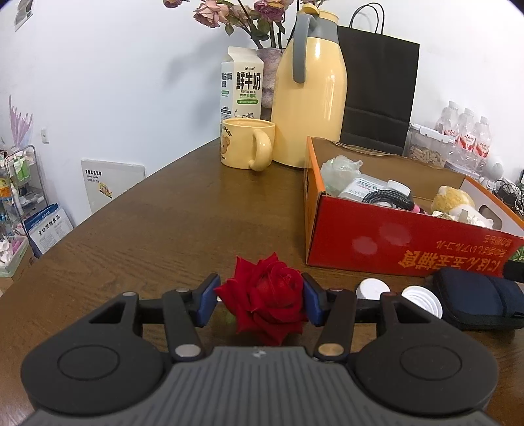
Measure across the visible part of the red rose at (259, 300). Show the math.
True size ~ 4.3 cm
Edges: (234, 315), (301, 276)
Apparent size = sqrt((301 - 234)**2 + (315 - 276)**2) = 78 px
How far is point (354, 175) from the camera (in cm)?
30.3
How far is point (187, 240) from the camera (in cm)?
23.6
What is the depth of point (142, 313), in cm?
9.0
